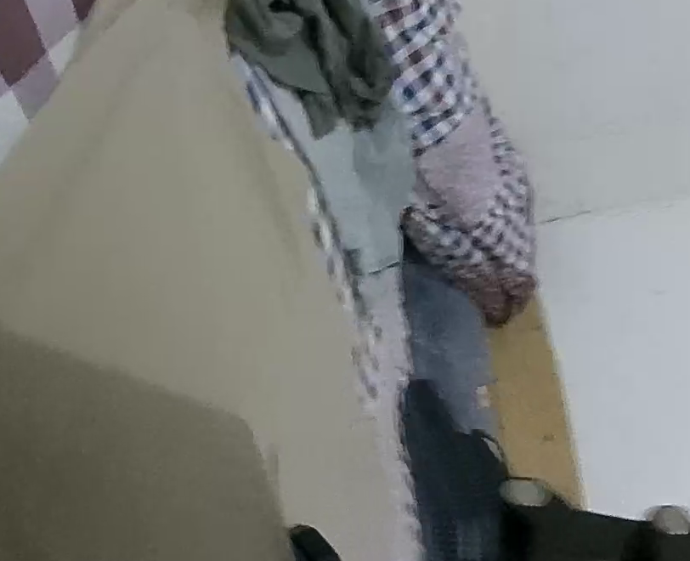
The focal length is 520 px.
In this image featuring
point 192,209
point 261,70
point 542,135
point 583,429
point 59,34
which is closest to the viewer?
point 59,34

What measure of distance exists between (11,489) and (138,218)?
110 millimetres

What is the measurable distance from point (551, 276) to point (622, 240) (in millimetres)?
321

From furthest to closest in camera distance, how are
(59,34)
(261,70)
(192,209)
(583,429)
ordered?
(583,429) → (261,70) → (192,209) → (59,34)

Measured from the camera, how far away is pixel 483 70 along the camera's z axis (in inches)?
53.29

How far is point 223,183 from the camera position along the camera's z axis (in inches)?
10.10

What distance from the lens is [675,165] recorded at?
5.235ft

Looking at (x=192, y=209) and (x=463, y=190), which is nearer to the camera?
(x=192, y=209)

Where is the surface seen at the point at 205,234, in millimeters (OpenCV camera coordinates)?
(-61, -20, 224)

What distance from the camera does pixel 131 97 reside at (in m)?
0.173

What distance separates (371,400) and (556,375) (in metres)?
0.906

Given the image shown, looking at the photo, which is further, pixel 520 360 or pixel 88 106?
pixel 520 360

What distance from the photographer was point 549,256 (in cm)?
169.3

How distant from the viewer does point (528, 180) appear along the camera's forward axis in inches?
64.96

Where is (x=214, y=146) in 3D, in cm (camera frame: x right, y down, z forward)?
(-6.6, -6.8, 25.3)

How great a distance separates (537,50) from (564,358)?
87.7cm

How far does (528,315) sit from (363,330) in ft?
3.240

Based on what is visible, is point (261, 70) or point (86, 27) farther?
point (261, 70)

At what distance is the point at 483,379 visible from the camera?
1.212m

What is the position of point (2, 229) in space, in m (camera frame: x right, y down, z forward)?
(-0.082, -0.012, 0.106)

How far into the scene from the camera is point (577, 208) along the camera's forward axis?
68.90 inches

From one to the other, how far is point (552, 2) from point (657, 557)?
1480 millimetres

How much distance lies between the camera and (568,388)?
1.361 meters
